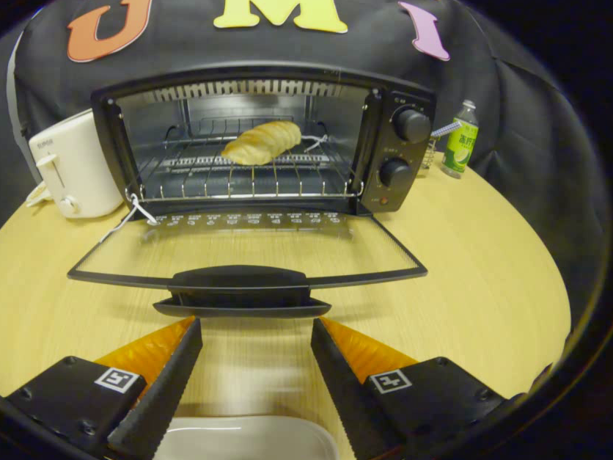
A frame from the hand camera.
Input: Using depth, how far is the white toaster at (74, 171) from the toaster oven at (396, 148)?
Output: 0.360 m
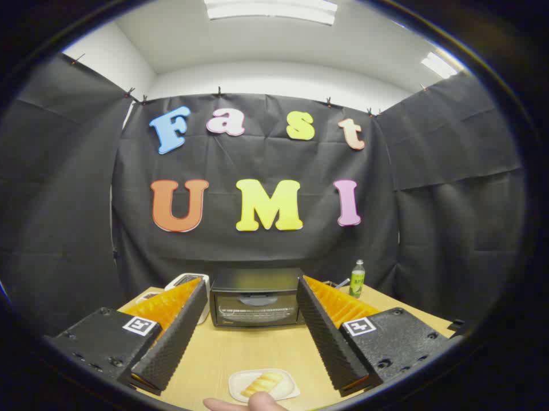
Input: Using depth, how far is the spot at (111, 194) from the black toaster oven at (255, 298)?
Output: 0.952 m
